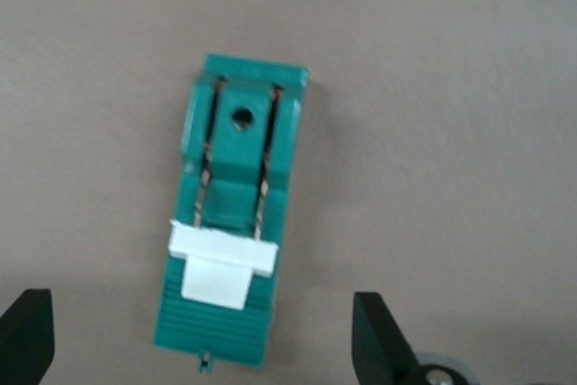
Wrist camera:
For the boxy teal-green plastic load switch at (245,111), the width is 43 mm.
